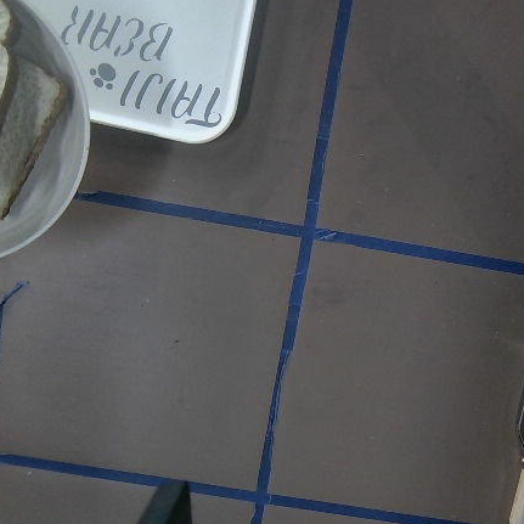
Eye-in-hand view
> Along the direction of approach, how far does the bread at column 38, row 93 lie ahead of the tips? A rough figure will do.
0.19 metres.
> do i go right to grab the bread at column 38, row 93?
No.
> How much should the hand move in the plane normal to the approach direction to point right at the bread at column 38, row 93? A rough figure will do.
Left 0.18 metres / up 0.15 metres.
